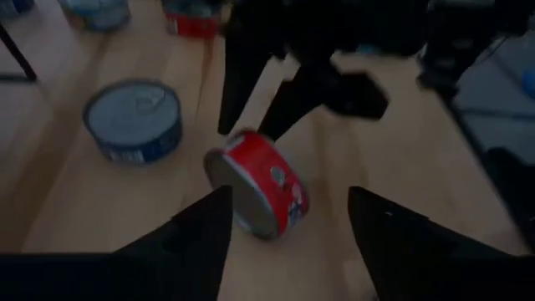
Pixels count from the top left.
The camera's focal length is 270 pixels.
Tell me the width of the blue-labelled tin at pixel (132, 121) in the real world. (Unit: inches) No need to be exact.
3 in wide.

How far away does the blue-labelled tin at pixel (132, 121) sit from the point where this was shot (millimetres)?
I'd estimate 244 mm.

